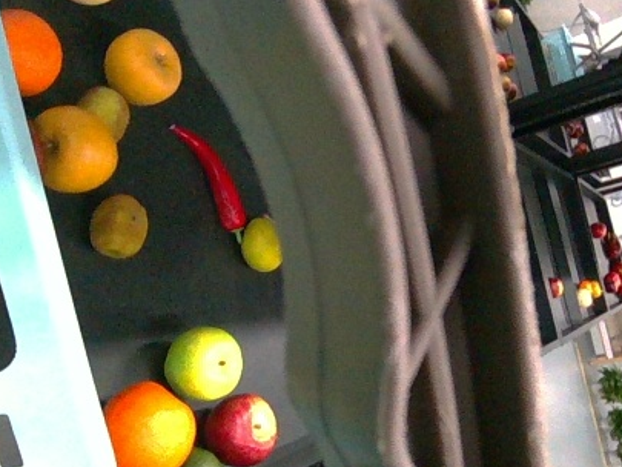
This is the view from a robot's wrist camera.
the spot at pixel [155, 358] z distance from camera - 630 millimeters.
distance camera to the spot at pixel [271, 192] - 71 millimeters.
distance from camera to the spot at pixel [106, 49] - 690 millimeters.
lens-to-spot at pixel [119, 254] distance - 603 millimeters.
